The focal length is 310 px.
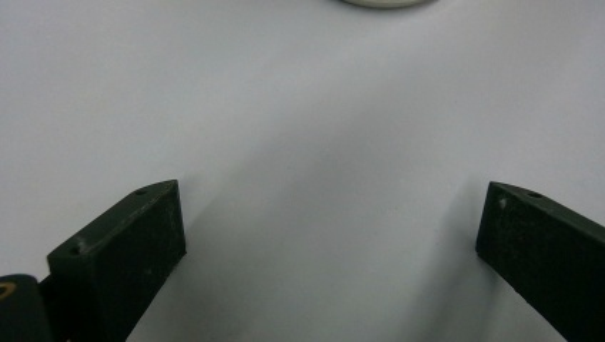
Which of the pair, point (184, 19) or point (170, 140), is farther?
point (184, 19)

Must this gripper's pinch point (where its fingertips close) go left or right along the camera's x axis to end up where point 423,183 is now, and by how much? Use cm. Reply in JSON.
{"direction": "right", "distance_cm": 3.1}

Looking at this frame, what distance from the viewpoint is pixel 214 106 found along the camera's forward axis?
0.117 meters

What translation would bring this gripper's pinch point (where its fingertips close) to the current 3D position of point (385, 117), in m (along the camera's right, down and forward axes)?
(0.021, -0.027, 0.002)

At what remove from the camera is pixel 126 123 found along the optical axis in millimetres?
114

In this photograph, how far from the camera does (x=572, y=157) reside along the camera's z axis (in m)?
0.109

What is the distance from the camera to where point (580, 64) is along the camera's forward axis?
125 mm

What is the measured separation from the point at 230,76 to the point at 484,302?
11.7 cm

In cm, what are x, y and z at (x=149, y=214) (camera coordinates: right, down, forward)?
(-3.5, 1.0, 7.0)

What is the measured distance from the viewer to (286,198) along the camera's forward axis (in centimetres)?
10.3

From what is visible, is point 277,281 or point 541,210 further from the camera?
point 277,281

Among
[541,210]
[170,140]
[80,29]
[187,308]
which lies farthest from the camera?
[80,29]

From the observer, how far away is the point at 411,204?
102mm

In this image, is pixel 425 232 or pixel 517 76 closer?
pixel 425 232

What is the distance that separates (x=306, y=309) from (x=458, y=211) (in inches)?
2.29

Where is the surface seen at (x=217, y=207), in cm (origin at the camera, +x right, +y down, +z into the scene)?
(-2.8, 1.2, 10.2)

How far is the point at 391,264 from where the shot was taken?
0.311 feet

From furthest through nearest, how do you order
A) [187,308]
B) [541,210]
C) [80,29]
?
[80,29] → [187,308] → [541,210]

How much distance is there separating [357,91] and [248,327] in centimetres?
8.9

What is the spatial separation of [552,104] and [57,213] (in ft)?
0.596

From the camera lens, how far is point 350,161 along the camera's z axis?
0.355 ft

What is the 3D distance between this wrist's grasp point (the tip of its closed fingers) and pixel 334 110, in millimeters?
30

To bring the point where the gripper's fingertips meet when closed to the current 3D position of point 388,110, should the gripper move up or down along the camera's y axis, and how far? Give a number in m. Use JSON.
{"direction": "up", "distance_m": 0.030}

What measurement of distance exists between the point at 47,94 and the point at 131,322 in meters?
0.105

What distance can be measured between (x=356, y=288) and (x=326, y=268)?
11 mm

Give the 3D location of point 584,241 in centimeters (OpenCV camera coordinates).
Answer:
(5.4, 1.4, 5.9)

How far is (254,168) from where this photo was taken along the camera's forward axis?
107mm
